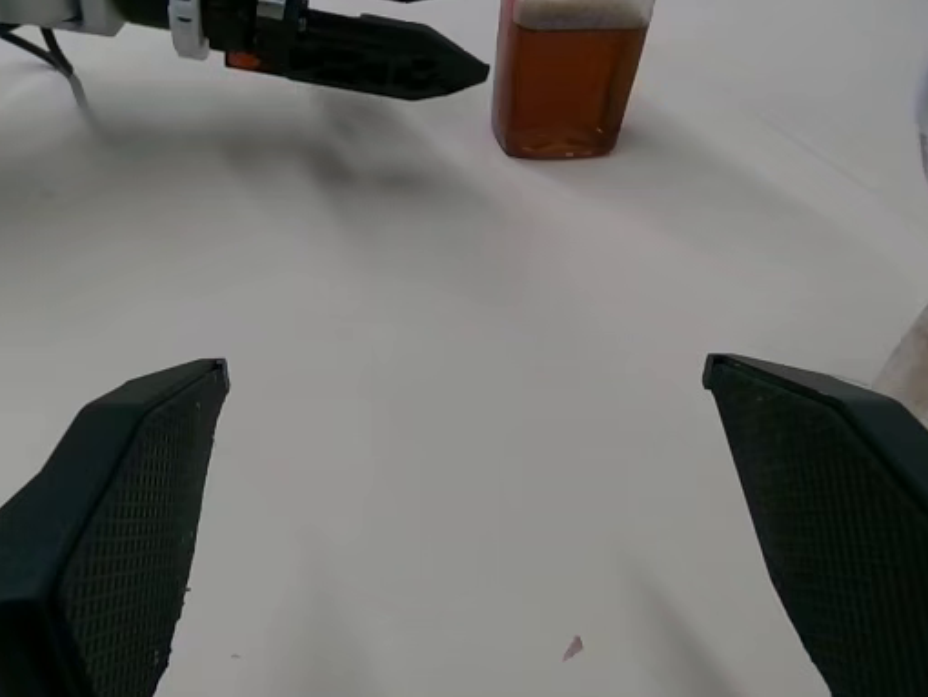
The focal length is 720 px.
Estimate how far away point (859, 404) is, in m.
0.075
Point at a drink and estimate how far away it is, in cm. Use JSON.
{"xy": [570, 59], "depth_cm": 29.3}
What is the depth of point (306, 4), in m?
0.264
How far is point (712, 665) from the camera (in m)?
0.170
